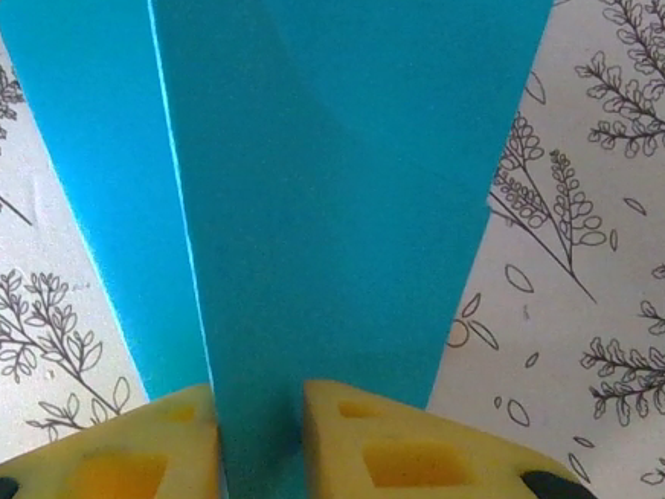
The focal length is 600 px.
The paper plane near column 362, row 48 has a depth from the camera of 10.7 cm.
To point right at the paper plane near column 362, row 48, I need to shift 1.8 cm to the right and 4.9 cm up.
